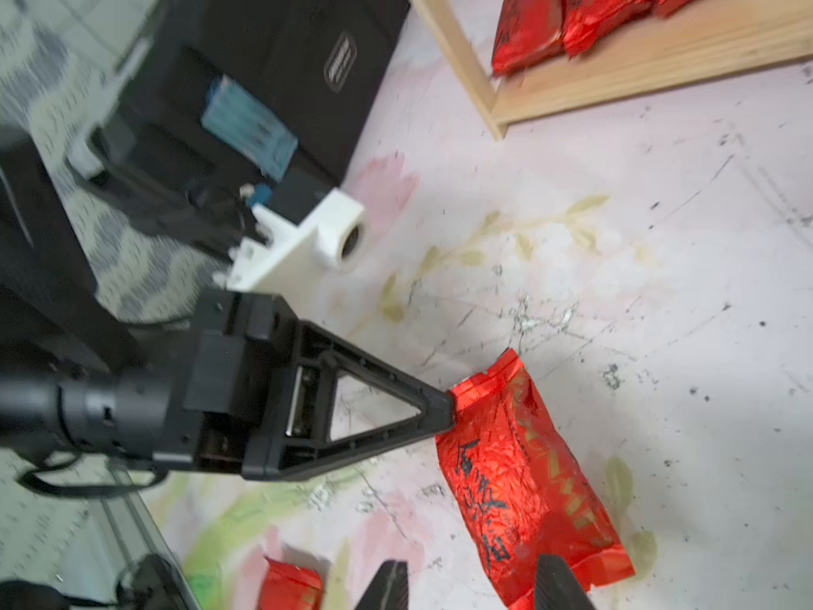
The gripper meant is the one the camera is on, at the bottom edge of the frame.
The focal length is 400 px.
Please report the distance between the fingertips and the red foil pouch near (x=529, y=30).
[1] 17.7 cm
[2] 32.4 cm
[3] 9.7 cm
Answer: [2] 32.4 cm
